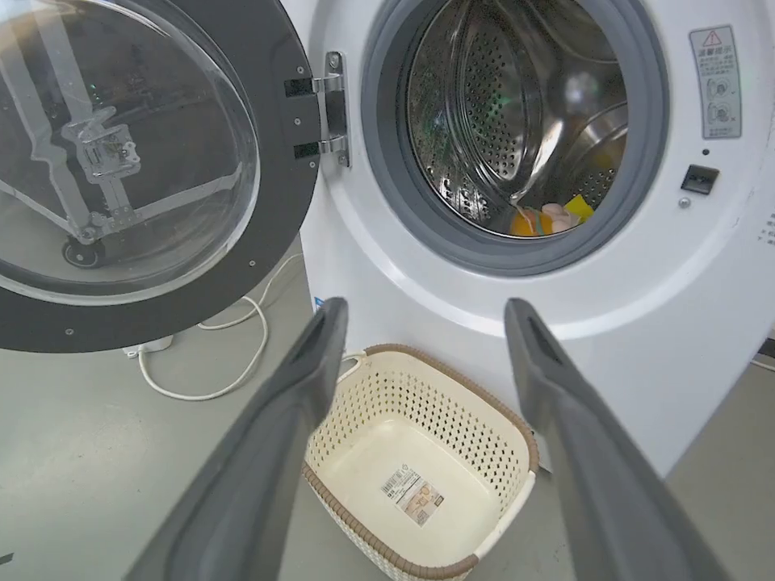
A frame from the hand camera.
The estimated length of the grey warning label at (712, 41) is 81 mm.
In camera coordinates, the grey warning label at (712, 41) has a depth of 278 mm.
